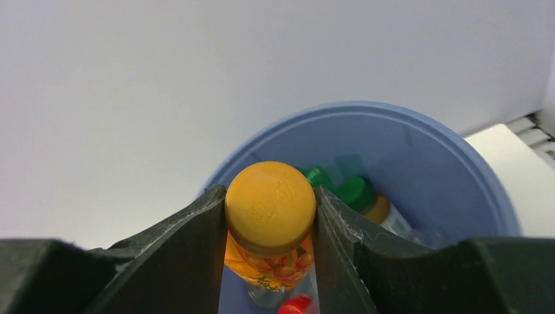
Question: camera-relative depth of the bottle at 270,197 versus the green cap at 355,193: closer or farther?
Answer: closer

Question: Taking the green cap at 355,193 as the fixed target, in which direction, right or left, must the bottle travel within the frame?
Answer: right

